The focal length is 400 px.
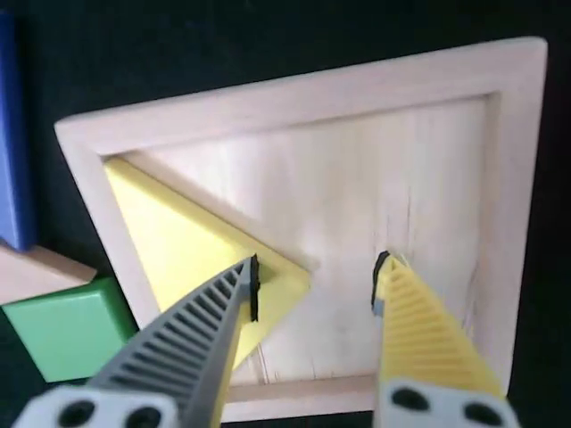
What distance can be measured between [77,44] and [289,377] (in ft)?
0.418

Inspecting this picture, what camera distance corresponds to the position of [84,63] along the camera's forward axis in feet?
0.341

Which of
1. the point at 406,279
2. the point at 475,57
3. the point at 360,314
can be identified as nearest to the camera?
the point at 475,57

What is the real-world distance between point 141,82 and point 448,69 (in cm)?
7.6

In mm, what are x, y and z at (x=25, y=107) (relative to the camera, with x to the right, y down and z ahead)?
(-68, -27, 110)

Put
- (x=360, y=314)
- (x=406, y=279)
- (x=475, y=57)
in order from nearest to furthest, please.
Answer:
1. (x=475, y=57)
2. (x=406, y=279)
3. (x=360, y=314)

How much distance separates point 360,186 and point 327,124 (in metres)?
0.021

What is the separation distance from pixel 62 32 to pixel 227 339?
3.37 inches

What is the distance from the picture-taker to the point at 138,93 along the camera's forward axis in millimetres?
107

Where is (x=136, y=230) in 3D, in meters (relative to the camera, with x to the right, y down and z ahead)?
(-0.041, 0.006, 0.119)

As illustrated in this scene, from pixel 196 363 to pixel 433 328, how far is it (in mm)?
55

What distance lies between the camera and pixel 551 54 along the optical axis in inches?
3.89

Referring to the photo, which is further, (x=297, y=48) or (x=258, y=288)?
(x=258, y=288)

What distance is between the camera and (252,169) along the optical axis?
0.111 m

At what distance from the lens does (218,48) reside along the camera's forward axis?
0.101 meters

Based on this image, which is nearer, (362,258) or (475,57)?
(475,57)

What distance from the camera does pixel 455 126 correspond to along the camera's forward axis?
10.4 cm

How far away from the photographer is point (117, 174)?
11.1 centimetres

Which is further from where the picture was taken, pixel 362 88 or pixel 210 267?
pixel 210 267

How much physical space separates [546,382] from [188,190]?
14.7cm

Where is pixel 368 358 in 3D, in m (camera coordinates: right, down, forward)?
(0.033, 0.053, 0.144)

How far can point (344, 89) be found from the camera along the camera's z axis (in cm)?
9.7

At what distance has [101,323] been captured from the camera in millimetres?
132
